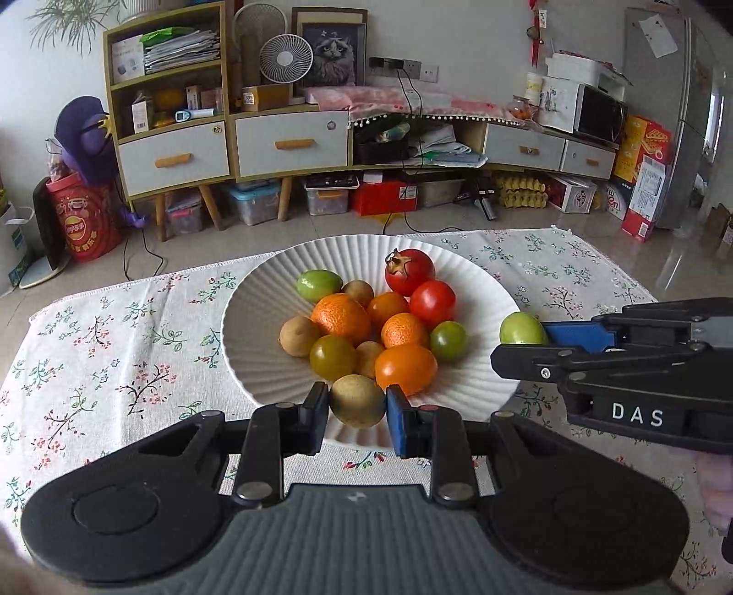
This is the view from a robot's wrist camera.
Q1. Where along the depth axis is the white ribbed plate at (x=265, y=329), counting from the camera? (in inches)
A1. approx. 9.0 inches

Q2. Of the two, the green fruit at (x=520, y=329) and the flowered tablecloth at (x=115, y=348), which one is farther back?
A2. the flowered tablecloth

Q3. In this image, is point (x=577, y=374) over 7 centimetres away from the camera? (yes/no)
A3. yes

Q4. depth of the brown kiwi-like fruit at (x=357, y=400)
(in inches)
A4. approx. 5.4 inches

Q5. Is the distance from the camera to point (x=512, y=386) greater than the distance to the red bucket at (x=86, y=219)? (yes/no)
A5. no

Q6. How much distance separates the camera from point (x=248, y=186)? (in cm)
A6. approx. 109.7 centimetres

